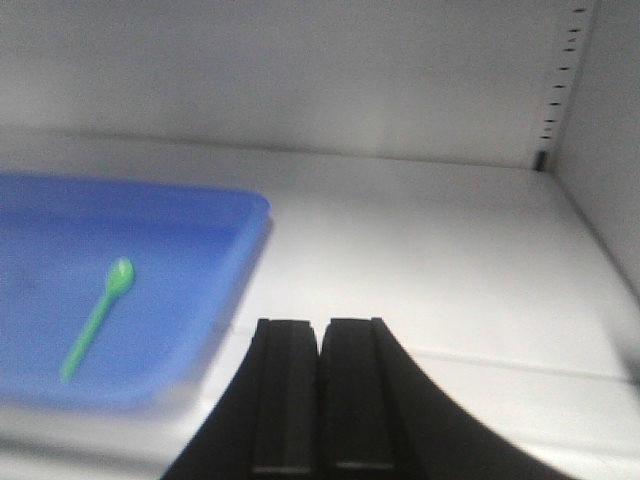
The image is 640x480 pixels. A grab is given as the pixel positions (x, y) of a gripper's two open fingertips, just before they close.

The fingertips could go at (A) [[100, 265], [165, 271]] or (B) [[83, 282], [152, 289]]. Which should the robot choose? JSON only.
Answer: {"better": "B", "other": "slips"}

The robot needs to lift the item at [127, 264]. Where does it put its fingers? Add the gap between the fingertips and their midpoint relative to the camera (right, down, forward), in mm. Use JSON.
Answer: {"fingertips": [[95, 281], [147, 282]], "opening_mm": 38, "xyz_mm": [-147, 43, 368]}

